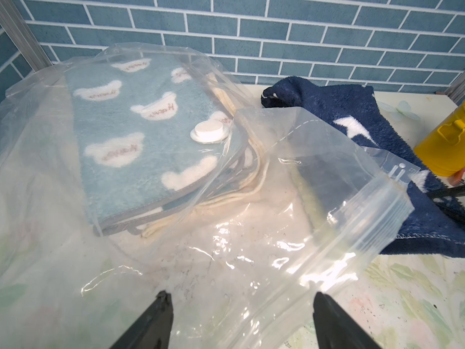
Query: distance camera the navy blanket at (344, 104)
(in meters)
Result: 0.396 m
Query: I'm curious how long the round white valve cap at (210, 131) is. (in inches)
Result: 2.2 in
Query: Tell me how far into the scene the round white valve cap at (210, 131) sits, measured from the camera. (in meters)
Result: 0.283 m
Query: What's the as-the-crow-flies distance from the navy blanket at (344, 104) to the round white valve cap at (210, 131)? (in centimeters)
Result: 28.9 cm
